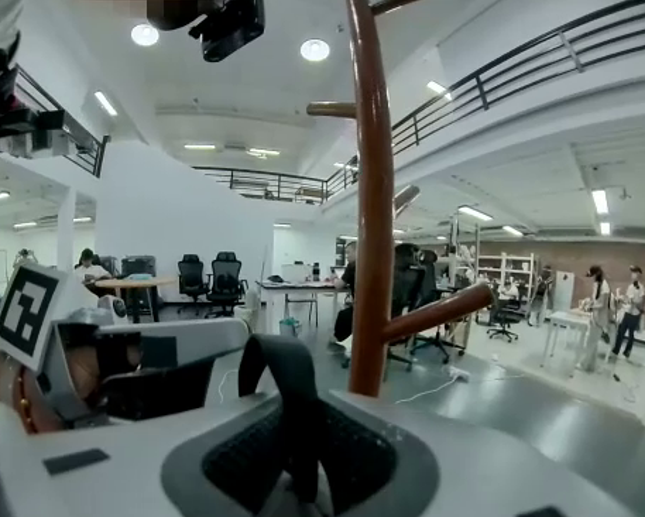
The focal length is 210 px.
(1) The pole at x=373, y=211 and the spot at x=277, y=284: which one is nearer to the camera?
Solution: the pole at x=373, y=211
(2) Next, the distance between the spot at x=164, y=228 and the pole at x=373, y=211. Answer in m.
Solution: about 4.76 m
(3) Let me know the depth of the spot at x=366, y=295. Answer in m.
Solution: about 0.18 m
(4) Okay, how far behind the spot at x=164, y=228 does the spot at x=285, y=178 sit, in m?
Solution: about 2.42 m
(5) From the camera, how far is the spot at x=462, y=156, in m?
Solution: about 2.52 m
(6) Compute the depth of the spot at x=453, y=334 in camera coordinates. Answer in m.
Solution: about 2.64 m
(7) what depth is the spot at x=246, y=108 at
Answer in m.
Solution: about 4.59 m
